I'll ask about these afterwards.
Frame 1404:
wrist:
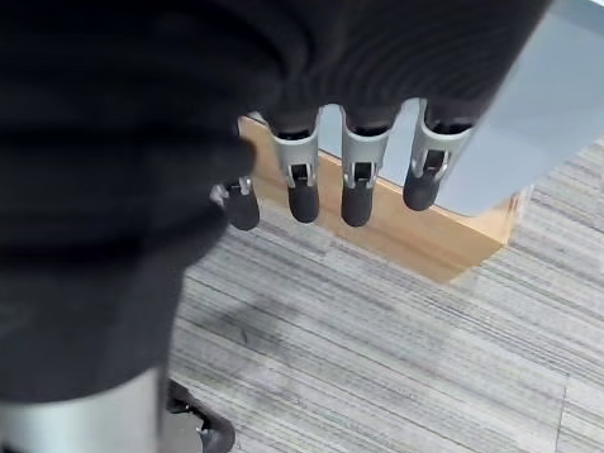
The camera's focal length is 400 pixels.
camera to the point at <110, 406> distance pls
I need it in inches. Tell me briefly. Looks like 2.9 inches.
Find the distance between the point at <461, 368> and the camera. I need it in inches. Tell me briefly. About 24.8 inches.
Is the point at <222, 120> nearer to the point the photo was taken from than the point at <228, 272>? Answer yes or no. yes
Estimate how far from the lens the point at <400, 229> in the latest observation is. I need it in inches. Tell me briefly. It's 23.9 inches away.
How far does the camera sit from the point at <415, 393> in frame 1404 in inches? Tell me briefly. Somewhere near 23.6 inches.
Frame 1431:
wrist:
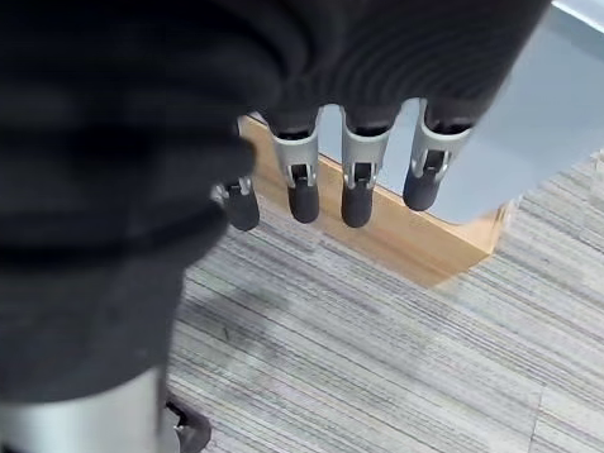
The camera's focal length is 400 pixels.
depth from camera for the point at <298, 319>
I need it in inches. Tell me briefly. The depth is 24.4 inches.
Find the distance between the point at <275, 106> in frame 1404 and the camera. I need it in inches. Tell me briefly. I'd say 3.6 inches.
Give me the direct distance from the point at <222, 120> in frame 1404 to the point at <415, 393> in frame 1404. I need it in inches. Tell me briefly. It comes to 24.9 inches.
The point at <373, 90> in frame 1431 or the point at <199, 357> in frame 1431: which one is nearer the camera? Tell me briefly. The point at <373, 90> in frame 1431 is nearer.
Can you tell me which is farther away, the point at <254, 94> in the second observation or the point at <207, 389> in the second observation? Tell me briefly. That would be the point at <207, 389> in the second observation.
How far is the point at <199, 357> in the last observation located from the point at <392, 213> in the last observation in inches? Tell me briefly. About 13.6 inches.
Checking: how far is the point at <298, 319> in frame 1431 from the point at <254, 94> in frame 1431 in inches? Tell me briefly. The distance is about 22.7 inches.
